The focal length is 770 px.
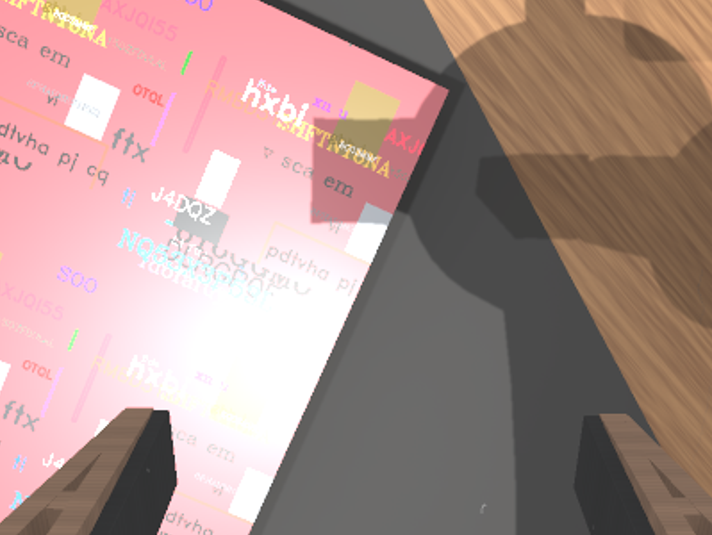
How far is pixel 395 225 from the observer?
0.283 m

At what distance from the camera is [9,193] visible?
0.869 feet

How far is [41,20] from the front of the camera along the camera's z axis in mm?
260

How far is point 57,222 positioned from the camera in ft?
0.870

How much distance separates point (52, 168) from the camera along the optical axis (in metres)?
0.264

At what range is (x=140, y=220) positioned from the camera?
0.264 metres

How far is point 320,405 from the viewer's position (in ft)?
0.952

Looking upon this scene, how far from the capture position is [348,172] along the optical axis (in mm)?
260
